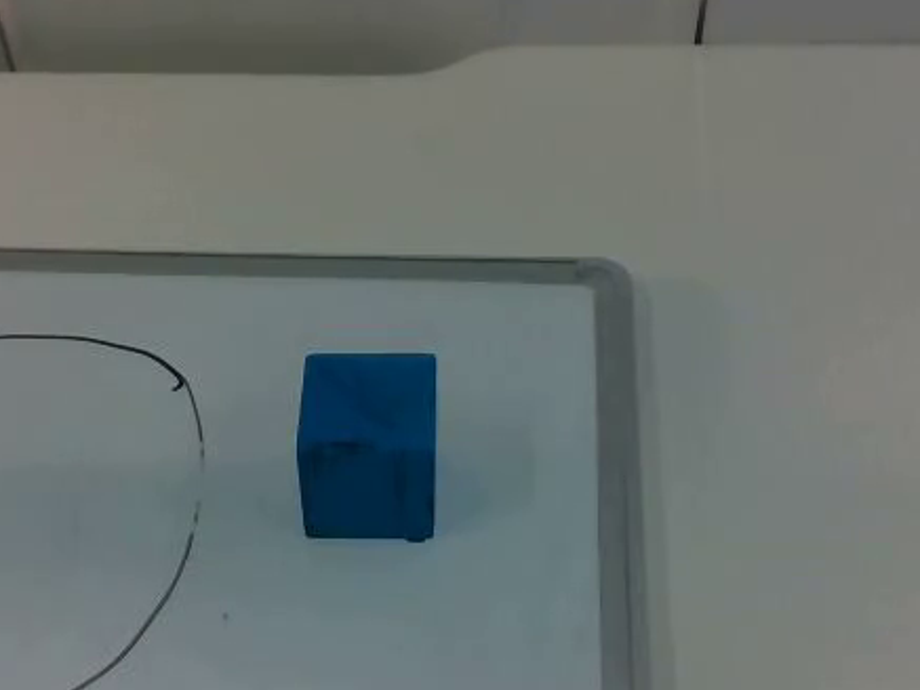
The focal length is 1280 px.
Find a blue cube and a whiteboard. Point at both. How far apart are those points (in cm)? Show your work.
Blue cube: pixel (367, 419), depth ≈ 45.4 cm
Whiteboard: pixel (426, 680), depth ≈ 44.2 cm
Gap across the image ≈ 9.4 cm
Depth gap = 45.4 - 44.2 = 1.2 cm
Straight-line distance = sqrt(gap across the image^2 + depth gap^2) = sqrt(9.4^2 + 1.2^2) = 9.5 cm
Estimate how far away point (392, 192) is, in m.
0.635
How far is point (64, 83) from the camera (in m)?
0.712
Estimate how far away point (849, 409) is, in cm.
52.4
